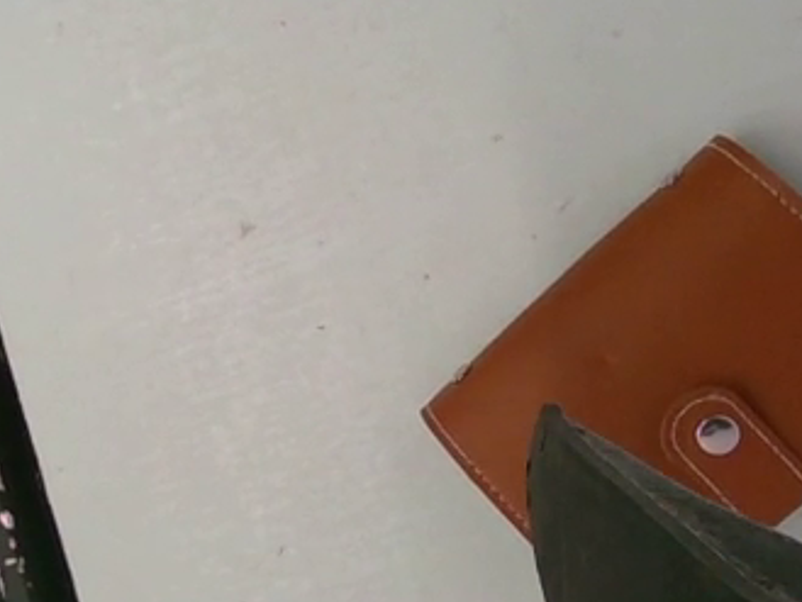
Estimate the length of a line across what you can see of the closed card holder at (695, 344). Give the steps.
Actual size ≈ 7.8 cm
Opposite edges: (577, 260), (801, 505)
Apparent size = √((801 - 577)² + (505 - 260)²) = 332 px
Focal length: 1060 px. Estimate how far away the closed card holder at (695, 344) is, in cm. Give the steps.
Depth = focal length × actual size / apparent size = 1060 × 7.8 / 332 = 24.9 cm
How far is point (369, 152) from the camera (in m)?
0.30
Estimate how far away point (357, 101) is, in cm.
30.0
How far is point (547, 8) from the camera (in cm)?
28.5
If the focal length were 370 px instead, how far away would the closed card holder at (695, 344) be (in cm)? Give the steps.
Depth = focal length × actual size / apparent size = 370 × 7.8 / 332 = 8.7 cm
